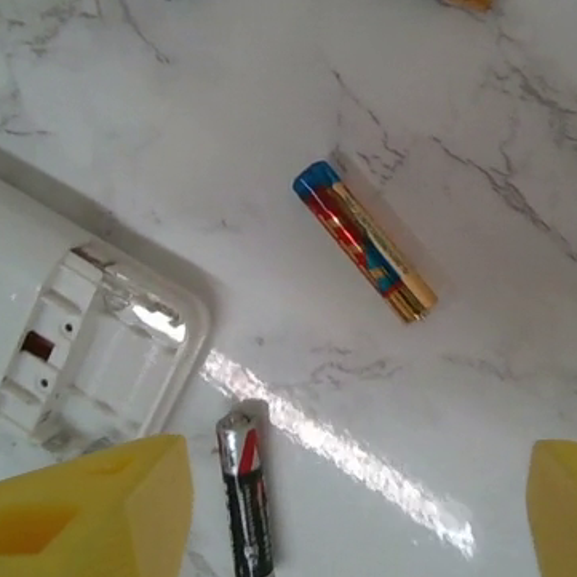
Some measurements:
Input: Does the red-and-black battery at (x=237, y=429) have to be shifted right or left in the frame to come in line with the gripper?
Output: right
Input: If the gripper moves 100 mm forward, will its fingertips overshoot the red-and-black battery? (yes/no)
Output: yes
